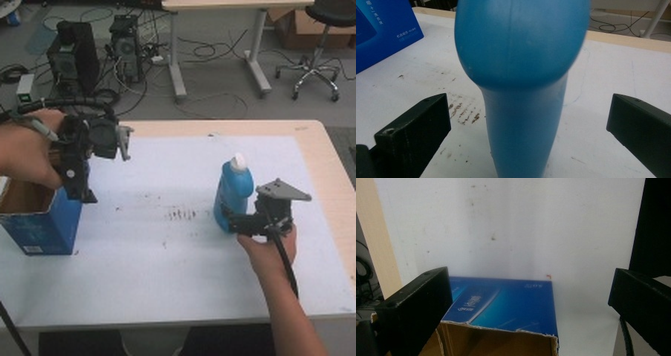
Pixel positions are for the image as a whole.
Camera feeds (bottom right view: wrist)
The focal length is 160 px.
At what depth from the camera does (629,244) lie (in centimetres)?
28.4

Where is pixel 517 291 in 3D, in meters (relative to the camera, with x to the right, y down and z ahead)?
(0.007, 0.043, 0.283)

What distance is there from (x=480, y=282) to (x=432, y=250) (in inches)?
5.20

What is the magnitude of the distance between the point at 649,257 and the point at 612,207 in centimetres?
20.2

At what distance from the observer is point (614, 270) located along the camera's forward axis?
0.988 ft

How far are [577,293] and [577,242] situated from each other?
10.5cm

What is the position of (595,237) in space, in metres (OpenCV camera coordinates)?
(0.147, -0.053, 0.290)

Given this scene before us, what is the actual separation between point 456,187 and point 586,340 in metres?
0.42

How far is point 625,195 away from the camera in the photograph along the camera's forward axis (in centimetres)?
26.3

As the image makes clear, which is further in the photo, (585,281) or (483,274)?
(483,274)

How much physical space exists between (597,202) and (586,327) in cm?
25.1

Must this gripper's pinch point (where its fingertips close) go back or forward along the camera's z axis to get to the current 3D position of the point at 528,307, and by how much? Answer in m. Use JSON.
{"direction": "forward", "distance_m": 0.118}

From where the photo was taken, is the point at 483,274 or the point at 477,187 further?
the point at 483,274

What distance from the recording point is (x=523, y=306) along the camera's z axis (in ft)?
0.78

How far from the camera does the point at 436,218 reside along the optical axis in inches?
13.01

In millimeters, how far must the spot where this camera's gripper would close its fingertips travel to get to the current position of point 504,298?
153

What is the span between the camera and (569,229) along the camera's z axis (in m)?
0.29

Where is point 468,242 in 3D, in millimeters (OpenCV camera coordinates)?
(-93, -52, 334)

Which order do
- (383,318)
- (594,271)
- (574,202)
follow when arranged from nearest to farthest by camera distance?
(383,318) < (574,202) < (594,271)

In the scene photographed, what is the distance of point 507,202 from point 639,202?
0.722 ft

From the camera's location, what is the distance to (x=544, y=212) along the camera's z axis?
0.29m

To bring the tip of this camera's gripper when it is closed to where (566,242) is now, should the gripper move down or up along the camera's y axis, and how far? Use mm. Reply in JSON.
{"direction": "up", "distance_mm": 53}

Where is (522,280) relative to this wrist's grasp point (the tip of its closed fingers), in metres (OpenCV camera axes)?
(0.008, 0.019, 0.223)

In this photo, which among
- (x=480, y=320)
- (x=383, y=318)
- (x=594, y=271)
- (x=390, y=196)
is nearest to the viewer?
(x=383, y=318)

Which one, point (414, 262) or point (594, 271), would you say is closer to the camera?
point (594, 271)

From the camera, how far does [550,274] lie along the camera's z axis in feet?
1.06

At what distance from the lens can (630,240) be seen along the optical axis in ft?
0.92
